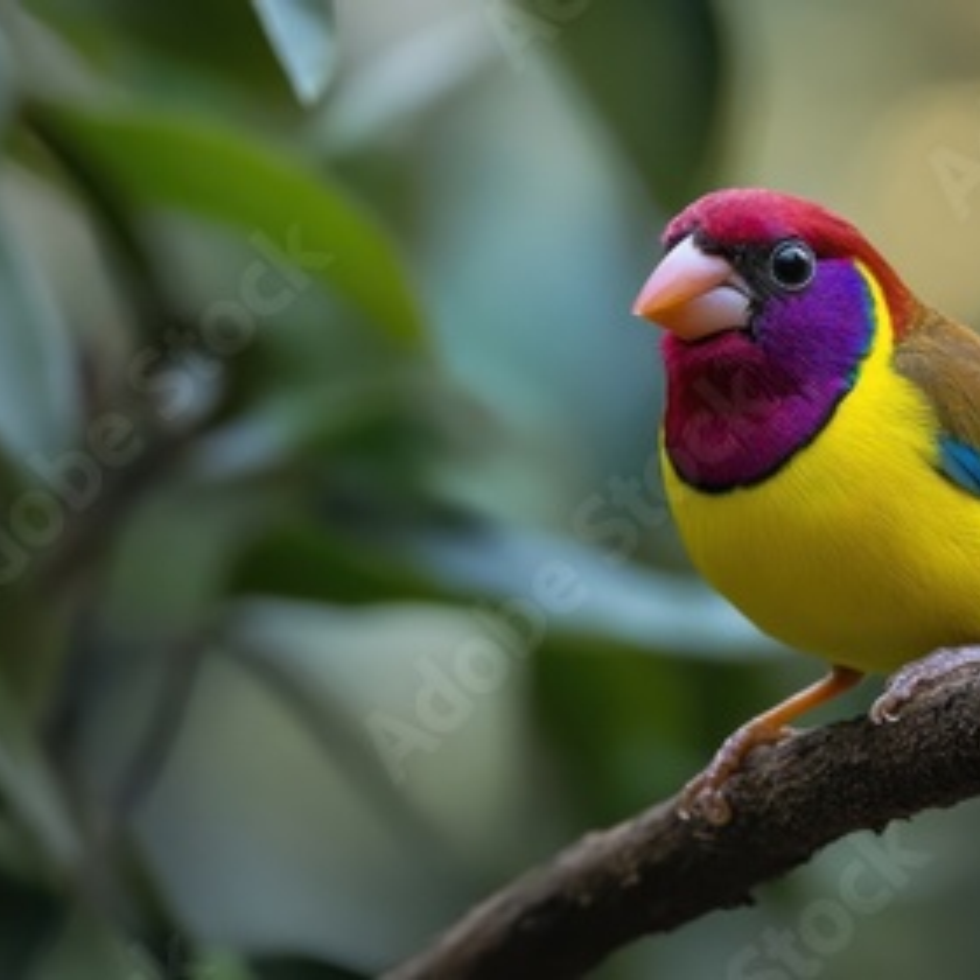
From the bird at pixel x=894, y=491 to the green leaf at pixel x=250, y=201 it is 151 millimeters.
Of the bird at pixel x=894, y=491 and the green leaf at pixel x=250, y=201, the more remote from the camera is the green leaf.
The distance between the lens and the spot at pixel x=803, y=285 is 423 millimeters.
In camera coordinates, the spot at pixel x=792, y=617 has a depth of 420 millimeters.
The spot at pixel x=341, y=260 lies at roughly 520 millimeters from the camera.
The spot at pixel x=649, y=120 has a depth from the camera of 500 millimeters.
